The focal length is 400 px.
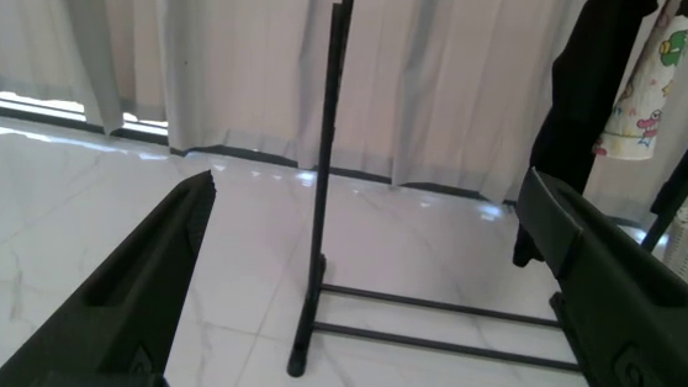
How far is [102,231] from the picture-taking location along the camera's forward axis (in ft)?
3.97

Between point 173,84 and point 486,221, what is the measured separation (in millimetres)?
1346

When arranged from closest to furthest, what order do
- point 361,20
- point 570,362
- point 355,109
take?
point 570,362 < point 361,20 < point 355,109

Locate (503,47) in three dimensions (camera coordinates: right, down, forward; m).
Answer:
(0.581, -0.531, 1.452)

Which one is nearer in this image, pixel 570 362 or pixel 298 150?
pixel 570 362

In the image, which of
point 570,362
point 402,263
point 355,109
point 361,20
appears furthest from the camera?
point 355,109

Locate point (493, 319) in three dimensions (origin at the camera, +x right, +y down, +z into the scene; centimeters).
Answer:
(41.7, 35.1, 110.7)

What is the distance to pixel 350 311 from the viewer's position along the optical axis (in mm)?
1070

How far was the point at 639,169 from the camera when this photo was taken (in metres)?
1.56

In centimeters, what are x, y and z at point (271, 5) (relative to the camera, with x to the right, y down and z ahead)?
(-26.3, -68.9, 145.2)

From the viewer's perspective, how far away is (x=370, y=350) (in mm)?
963

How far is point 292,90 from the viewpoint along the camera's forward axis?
160.3 cm

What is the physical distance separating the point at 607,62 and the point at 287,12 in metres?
1.14

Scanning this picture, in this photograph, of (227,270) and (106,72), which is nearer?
(227,270)

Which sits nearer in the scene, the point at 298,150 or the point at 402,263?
the point at 402,263

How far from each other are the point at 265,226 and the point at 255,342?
0.48 metres

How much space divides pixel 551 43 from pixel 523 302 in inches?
35.68

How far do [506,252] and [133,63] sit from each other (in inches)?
65.33

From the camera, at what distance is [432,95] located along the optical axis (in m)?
1.58

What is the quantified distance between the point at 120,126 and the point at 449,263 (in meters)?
1.49

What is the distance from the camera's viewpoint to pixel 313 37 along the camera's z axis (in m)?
1.50

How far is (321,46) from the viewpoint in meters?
1.52

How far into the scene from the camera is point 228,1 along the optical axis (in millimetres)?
1475
